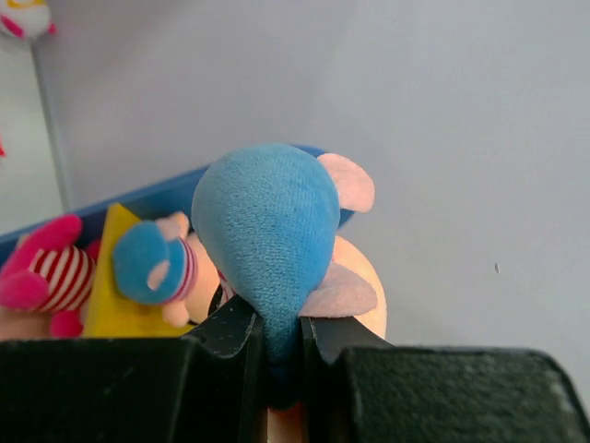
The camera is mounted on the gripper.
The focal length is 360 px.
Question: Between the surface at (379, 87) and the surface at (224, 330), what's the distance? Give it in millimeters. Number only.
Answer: 558

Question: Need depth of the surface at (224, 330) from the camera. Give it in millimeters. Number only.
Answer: 83

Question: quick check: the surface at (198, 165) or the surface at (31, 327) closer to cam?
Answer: surface at (31, 327)

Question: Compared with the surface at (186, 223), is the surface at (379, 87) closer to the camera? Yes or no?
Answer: no

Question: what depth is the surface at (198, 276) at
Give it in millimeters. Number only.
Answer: 396

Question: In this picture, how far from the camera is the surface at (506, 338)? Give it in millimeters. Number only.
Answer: 512

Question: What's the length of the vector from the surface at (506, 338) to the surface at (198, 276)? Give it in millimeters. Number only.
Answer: 438

